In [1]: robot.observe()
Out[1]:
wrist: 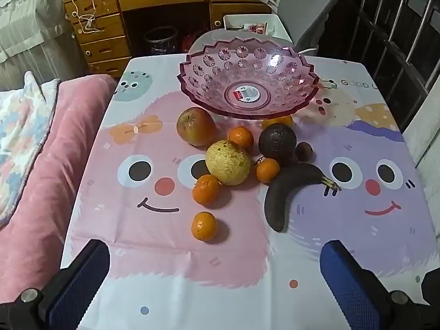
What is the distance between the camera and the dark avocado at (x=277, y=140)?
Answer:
36.3 cm
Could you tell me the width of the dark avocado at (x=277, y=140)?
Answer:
5.8 cm
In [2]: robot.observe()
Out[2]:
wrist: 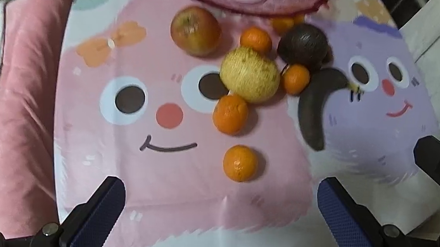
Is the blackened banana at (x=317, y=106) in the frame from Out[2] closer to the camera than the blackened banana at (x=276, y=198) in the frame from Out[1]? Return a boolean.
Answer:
True
